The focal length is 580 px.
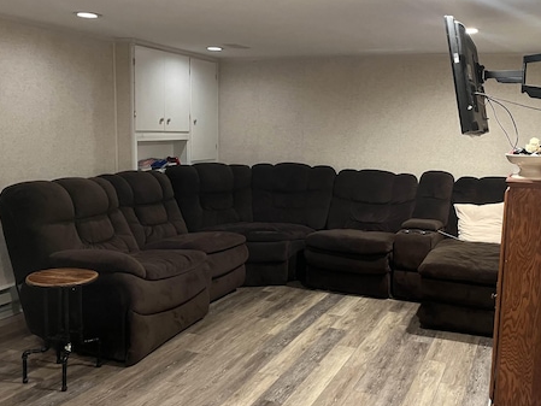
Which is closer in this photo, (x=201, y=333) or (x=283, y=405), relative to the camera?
(x=283, y=405)

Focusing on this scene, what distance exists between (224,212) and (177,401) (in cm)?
281

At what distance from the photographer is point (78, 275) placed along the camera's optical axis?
333cm

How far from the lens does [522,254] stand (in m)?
2.70

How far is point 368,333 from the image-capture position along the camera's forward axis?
4021 mm

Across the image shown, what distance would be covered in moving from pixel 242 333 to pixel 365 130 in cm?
276

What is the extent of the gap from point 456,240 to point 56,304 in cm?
312

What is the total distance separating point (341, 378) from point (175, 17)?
8.43 feet

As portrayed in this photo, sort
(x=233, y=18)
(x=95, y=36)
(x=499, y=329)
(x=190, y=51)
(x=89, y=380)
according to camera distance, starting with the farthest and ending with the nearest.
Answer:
(x=190, y=51) > (x=95, y=36) > (x=233, y=18) > (x=89, y=380) > (x=499, y=329)

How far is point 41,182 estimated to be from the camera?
3.98m

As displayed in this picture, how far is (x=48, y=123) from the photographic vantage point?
15.0 feet

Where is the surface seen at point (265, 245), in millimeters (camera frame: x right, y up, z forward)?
(-40, -373, 5128)

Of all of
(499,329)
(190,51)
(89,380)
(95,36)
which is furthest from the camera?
(190,51)

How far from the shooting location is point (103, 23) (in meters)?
4.27

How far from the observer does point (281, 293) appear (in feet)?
16.3

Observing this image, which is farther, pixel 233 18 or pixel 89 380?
pixel 233 18

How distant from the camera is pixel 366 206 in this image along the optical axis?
18.0 feet

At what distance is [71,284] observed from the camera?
316 cm

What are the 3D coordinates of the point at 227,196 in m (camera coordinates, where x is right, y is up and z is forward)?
(-0.42, 0.06, 5.73)

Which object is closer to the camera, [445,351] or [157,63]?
[445,351]

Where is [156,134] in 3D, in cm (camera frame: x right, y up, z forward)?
(-107, 64, 549)

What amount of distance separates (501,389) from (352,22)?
99.3 inches

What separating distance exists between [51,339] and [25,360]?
0.58ft
